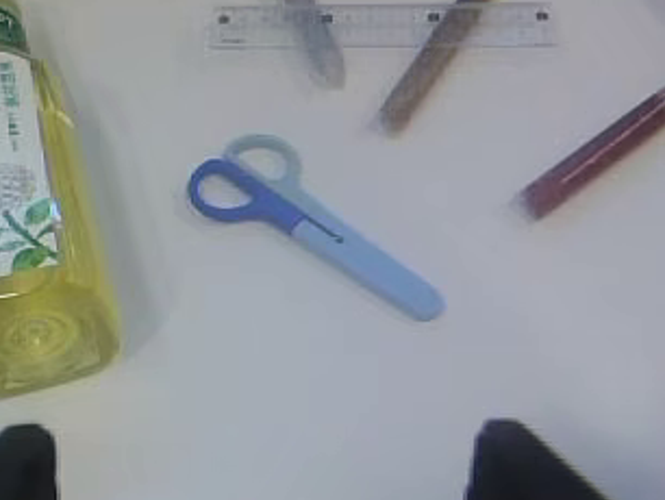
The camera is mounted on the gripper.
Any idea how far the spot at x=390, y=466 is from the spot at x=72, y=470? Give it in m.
Straight line: 0.114 meters.
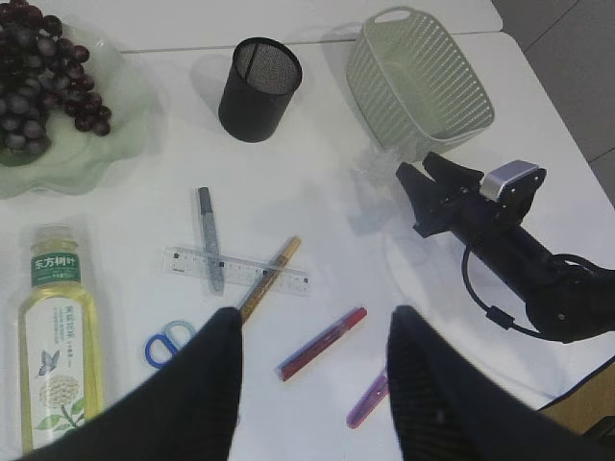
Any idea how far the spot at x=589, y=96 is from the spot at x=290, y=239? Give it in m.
Straight line: 1.156 meters.
